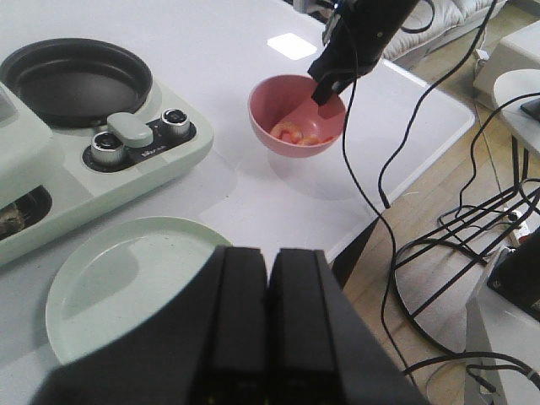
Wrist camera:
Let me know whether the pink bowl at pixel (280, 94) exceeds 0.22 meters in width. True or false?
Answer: False.
